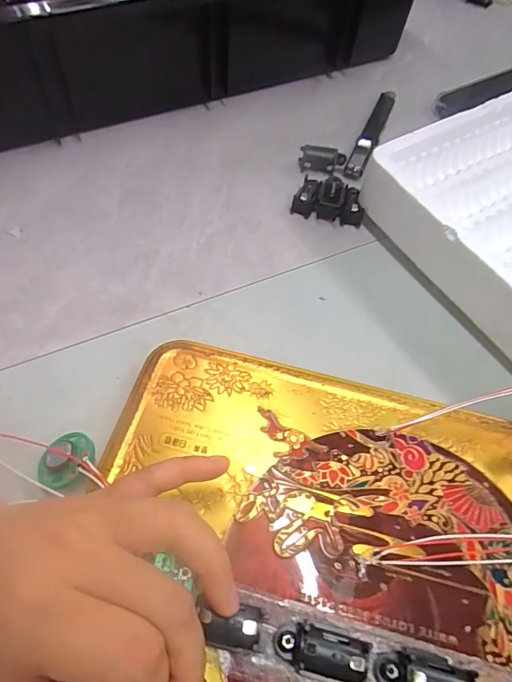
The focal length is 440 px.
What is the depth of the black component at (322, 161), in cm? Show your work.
Endpoints: (298, 157), (346, 160)
Actual size ≈ 3.7 cm
Size in pixels = √((346 − 298)² + (160 − 157)²) = 48 px
Depth = focal length × actual size ÷ size in pixels = 440 × 3.7 ÷ 48 = 33.9 cm
